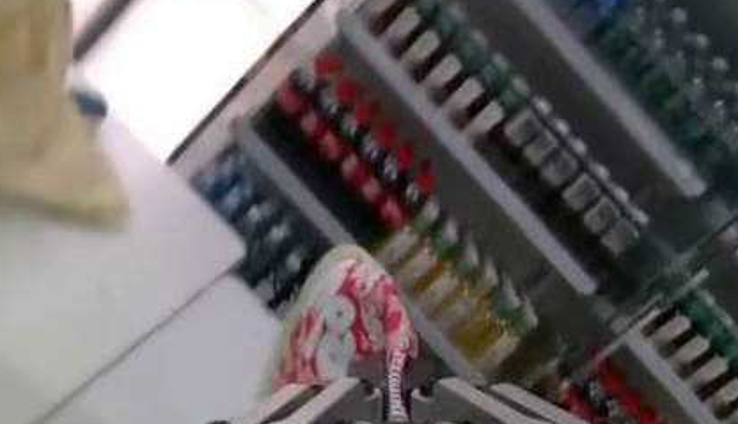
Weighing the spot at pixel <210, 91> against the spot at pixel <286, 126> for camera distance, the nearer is the spot at pixel <286, 126>.
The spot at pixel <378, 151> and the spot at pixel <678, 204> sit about 0.73 meters from each other.
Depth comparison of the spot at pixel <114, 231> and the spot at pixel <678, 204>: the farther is the spot at pixel <678, 204>.
